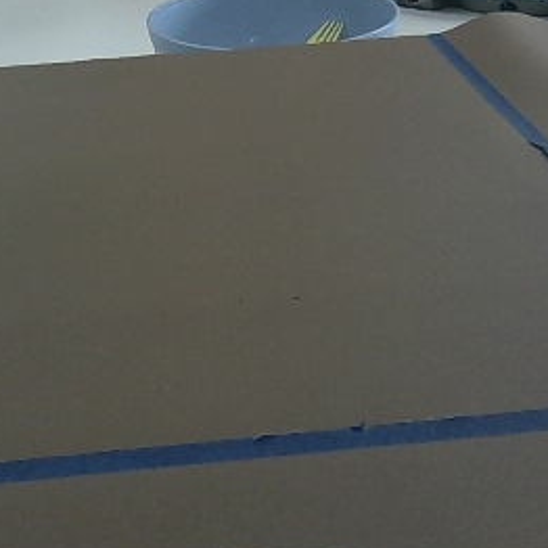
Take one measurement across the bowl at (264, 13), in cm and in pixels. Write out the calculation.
Real size: about 19.8 cm
Edges: (147, 25), (395, 2)
Size in pixels = sqrt((395 - 147)^2 + (25 - 2)^2) = 249 px
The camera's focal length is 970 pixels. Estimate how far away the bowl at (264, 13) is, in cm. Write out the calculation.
Distance from the camera = focal length * real size / size in pixels = 970 * 19.8 / 249 = 77.1 cm
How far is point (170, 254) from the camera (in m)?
0.41
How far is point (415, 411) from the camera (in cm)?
31.1
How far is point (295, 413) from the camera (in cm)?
31.3
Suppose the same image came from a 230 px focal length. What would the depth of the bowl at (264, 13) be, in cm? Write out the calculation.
Distance from the camera = focal length * real size / size in pixels = 230 * 19.8 / 249 = 18.3 cm
